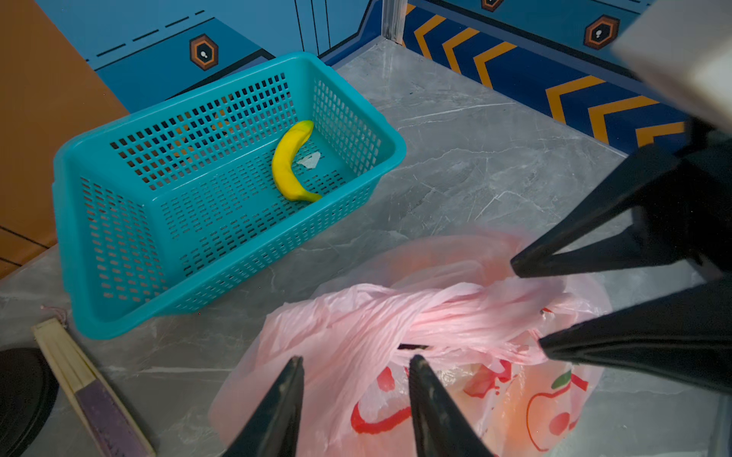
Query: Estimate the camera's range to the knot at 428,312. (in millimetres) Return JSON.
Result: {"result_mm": 147}
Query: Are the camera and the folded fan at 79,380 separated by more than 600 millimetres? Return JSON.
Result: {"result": false}
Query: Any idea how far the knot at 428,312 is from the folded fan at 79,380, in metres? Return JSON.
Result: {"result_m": 0.375}
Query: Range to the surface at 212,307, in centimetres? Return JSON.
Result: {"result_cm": 32.0}
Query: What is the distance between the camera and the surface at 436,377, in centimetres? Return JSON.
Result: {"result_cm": 8.1}
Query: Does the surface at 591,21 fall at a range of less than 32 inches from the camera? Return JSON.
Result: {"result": true}
